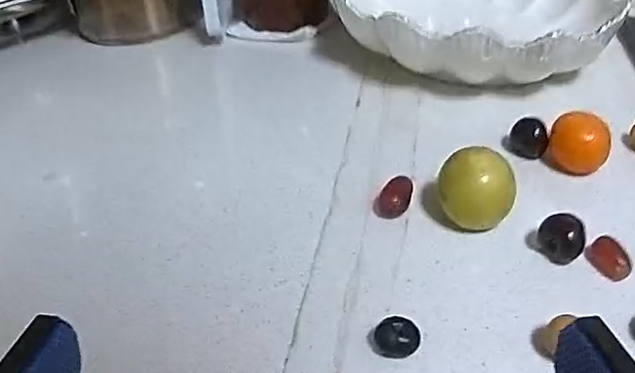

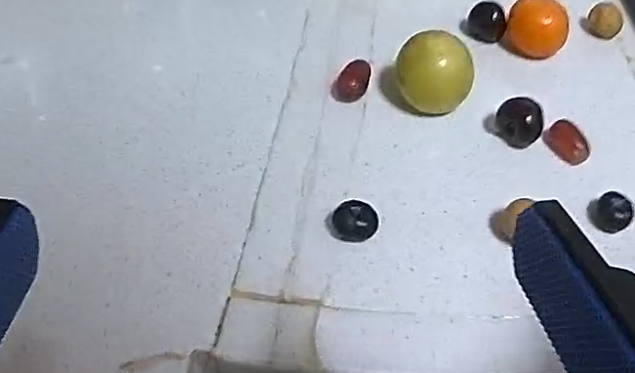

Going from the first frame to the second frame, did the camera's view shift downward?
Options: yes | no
yes
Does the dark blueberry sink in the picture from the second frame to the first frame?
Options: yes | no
yes
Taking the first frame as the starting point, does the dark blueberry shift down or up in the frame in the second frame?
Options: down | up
up
